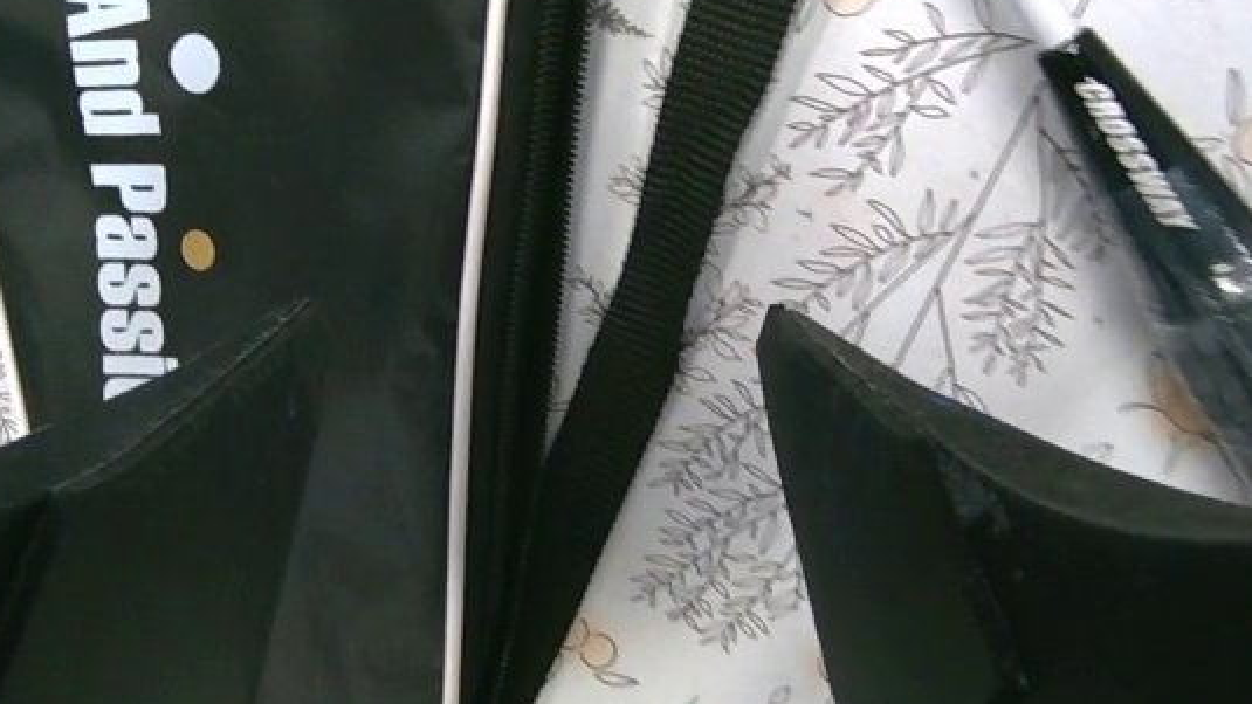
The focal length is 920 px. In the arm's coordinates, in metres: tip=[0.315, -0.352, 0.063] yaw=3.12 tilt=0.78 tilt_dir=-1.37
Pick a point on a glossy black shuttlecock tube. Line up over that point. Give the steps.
Glossy black shuttlecock tube: pixel (1234, 295)
Going straight down, the gripper lands at: (590, 277)
Error right in the image ~ 0.108 m
Error up in the image ~ 0.007 m
Image right, in the arm's axes = (cos(yaw), sin(yaw)) = (cos(3.12), sin(3.12)) = (-1.000, 0.022)
Image up, in the arm's axes = (-sin(yaw), cos(yaw)) = (-0.022, -1.000)
Move = error right * image right + error up * image up = 0.108 * (-1.000, 0.022) + 0.007 * (-0.022, -1.000) = (-0.108, -0.005) m
New position = tip + move = (0.315, -0.352) + (-0.108, -0.005) = (0.207, -0.357) m
Distance to move = sqrt((-0.108)**2 + (-0.005)**2) = 0.108 m
Lined up already (within 0.02 m)? 0.108 >= 0.02, so no
